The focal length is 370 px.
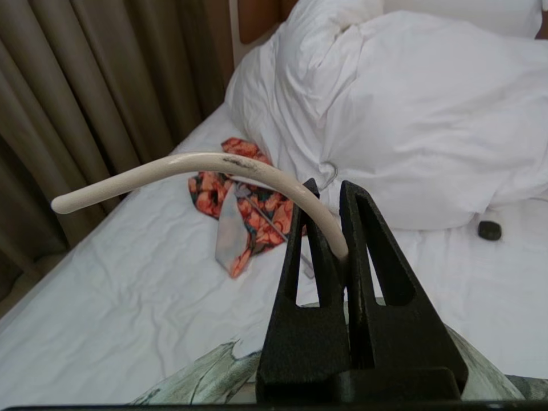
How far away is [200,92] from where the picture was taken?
2151mm

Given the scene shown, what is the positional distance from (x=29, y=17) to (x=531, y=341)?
71.06 inches

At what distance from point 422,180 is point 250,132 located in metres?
0.56

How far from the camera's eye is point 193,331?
82.8 cm

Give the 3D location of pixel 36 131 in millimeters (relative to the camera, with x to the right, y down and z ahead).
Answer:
(-894, -282, 1461)

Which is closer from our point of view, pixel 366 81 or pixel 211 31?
pixel 366 81

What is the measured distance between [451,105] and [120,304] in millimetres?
922

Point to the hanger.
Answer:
[194, 166]

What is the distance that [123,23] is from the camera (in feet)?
5.48

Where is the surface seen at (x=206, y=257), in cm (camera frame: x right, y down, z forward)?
(-17.2, 13.4, 97.0)

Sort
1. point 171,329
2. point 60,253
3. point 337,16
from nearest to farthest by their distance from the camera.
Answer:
1. point 171,329
2. point 337,16
3. point 60,253

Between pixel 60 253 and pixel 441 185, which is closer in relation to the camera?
pixel 441 185

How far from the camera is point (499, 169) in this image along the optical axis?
86.7cm

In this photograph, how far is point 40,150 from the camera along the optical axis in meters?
1.49

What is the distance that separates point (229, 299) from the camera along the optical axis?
0.88m

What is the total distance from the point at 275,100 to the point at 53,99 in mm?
960

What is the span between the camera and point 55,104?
4.961 ft

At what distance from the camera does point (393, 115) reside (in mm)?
874
